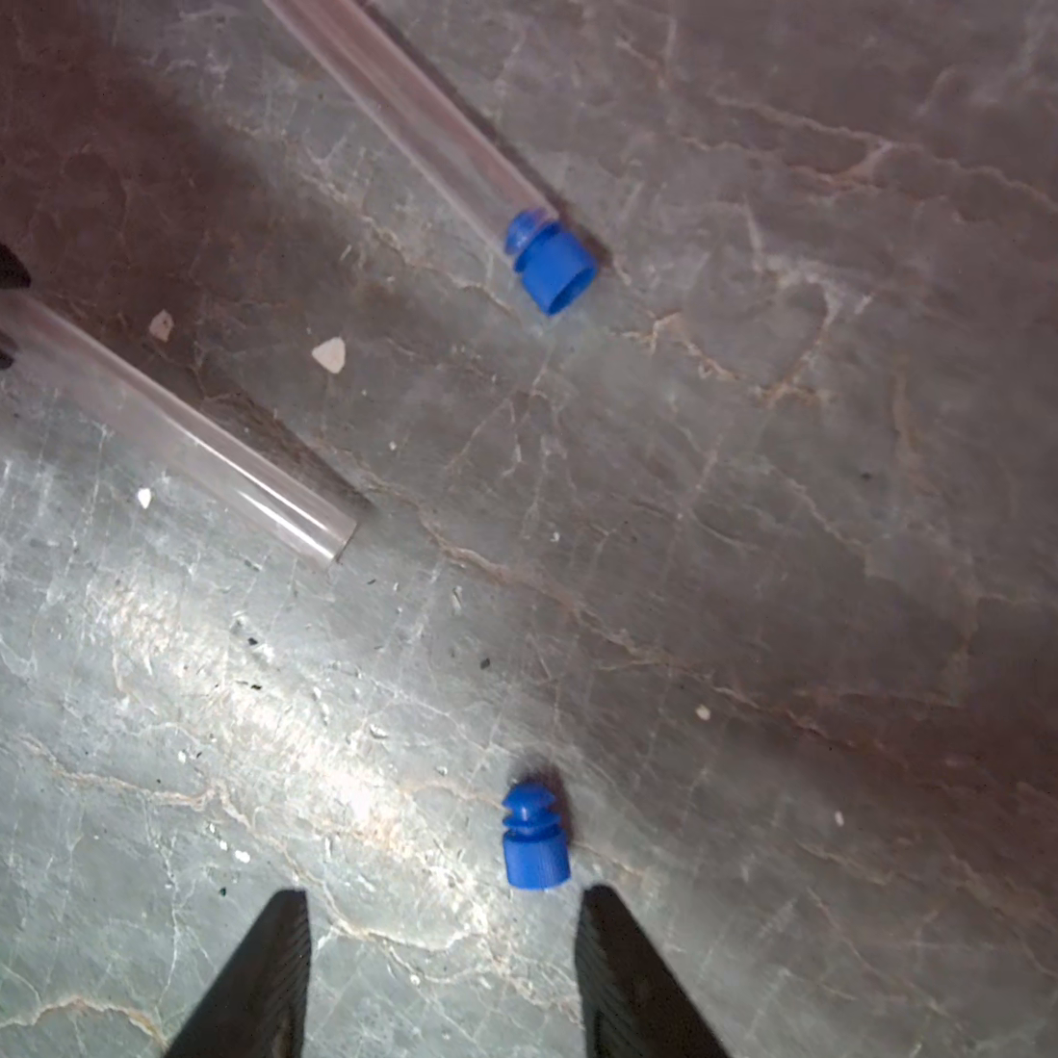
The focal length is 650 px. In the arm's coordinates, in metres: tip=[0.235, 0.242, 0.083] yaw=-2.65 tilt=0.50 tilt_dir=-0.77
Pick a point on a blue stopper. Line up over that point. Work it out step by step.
Blue stopper: pixel (533, 828)
Going straight down, the gripper lands at: (488, 781)
Gap right in the image ~ 0.011 m
Gap up in the image ~ -0.006 m
Image right, in the arm's axes = (cos(yaw), sin(yaw)) = (cos(-2.65), sin(-2.65)) = (-0.882, -0.472)
Image up, in the arm's axes = (-sin(yaw), cos(yaw)) = (0.472, -0.882)
Move = gap right * image right + gap up * image up = 0.011 * (-0.882, -0.472) + (-0.006) * (0.472, -0.882) = (-0.013, 0.000) m
Goal = tip + move = (0.235, 0.242) + (-0.013, 0.000) = (0.222, 0.242) m
Distance to move = sqrt((-0.013)**2 + 0.000**2) = 0.013 m
Lined up to begin with (within 0.02 m)? 0.013 < 0.02, so yes
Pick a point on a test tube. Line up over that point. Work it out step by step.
Test tube: pixel (450, 158)
Going straight down, the gripper lands at: (488, 781)
Gap right in the image ~ -0.010 m
Gap up in the image ~ 0.147 m
Image right, in the arm's axes = (cos(yaw), sin(yaw)) = (cos(-2.65), sin(-2.65)) = (-0.882, -0.472)
Image up, in the arm's axes = (-sin(yaw), cos(yaw)) = (0.472, -0.882)
Move = gap right * image right + gap up * image up = -0.010 * (-0.882, -0.472) + 0.147 * (0.472, -0.882) = (0.078, -0.125) m
Goal = tip + move = (0.235, 0.242) + (0.078, -0.125) = (0.313, 0.117) m
Distance to move = sqrt(0.078**2 + (-0.125)**2) = 0.147 m
Lined up to begin with (within 0.02 m)? 0.147 >= 0.02, so no
